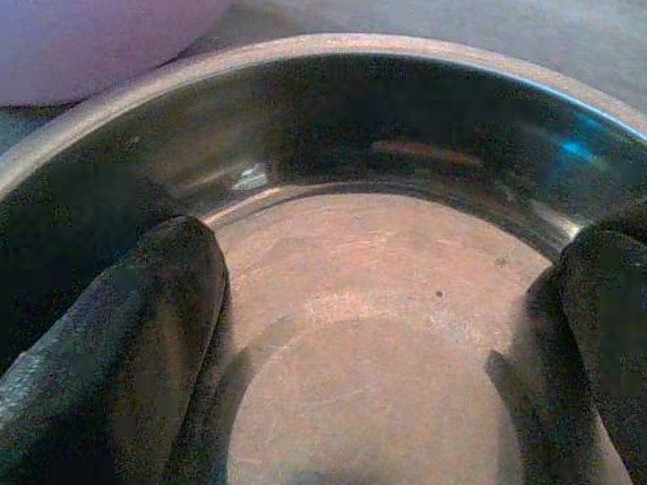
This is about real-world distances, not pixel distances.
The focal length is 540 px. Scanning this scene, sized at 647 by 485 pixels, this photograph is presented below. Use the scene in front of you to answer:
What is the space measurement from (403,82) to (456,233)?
0.034 metres

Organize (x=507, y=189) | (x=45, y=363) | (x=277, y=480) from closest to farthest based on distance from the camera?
(x=45, y=363), (x=277, y=480), (x=507, y=189)

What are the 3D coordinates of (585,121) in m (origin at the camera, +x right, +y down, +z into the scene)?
(0.051, -0.023, 0.099)

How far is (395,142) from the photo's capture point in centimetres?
11.6

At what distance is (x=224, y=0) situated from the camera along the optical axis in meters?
0.126

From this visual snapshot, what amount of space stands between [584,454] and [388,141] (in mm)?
71

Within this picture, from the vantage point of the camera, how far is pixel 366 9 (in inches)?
6.74

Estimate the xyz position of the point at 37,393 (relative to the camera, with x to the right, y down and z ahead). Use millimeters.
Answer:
(-30, 16, 57)

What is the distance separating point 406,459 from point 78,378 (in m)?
0.056

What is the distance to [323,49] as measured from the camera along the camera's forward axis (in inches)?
4.15

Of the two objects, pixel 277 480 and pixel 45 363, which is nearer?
pixel 45 363

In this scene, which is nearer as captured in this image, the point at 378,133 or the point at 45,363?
the point at 45,363

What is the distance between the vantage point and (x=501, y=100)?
106 millimetres

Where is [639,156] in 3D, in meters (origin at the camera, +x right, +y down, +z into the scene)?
(0.060, -0.016, 0.096)

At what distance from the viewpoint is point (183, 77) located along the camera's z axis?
0.100 metres

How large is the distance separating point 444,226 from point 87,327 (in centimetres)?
7.4

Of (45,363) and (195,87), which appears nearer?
(45,363)

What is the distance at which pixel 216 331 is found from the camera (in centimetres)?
10.4

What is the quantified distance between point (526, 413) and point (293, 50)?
0.268ft

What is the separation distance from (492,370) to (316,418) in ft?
0.110

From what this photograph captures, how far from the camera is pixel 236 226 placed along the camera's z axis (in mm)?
114

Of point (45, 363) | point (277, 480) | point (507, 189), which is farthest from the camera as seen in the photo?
point (507, 189)

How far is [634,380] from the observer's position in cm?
7.2
